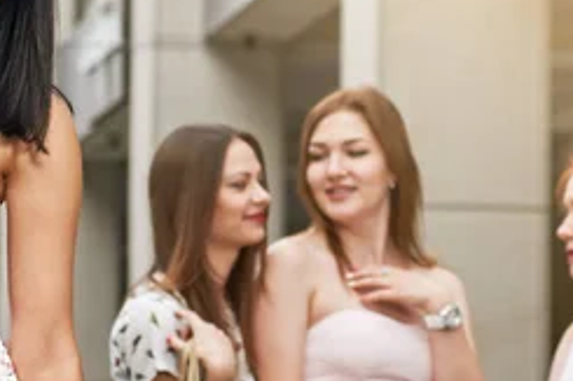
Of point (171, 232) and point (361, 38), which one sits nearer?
point (171, 232)

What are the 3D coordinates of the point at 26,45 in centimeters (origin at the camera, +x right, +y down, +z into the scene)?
(-43, -24, 668)

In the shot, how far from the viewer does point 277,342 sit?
34.9 ft

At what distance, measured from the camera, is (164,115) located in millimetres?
16159

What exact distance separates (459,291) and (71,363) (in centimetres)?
436

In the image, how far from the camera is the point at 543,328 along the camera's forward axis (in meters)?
16.4

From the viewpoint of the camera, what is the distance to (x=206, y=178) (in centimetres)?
1056

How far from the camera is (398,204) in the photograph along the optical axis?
11.1 meters

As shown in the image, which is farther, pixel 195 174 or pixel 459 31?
pixel 459 31

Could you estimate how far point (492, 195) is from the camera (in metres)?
16.6

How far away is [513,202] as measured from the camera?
655 inches

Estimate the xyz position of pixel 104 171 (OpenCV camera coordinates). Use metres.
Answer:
(-0.72, -0.07, 15.90)

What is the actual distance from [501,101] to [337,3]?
0.87m

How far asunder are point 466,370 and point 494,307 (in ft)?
18.6

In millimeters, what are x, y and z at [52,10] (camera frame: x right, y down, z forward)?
(-395, -304, 6758)

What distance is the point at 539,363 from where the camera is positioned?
16.3 meters

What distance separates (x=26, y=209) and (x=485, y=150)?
10082mm

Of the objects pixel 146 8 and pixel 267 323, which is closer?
pixel 267 323

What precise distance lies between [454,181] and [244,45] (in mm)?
1035

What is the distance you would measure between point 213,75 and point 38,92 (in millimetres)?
9903

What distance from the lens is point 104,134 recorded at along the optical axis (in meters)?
15.9
